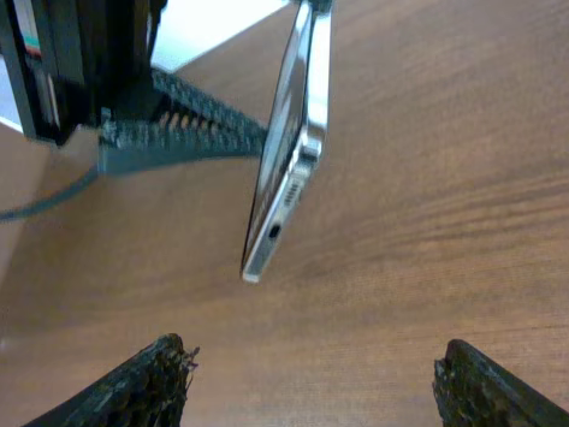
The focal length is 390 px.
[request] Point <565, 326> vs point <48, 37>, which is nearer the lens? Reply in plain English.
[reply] Point <48, 37> is closer.
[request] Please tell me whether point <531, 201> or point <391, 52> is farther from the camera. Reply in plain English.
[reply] point <391, 52>
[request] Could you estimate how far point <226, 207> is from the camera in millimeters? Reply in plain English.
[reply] Somewhere near 465 mm.
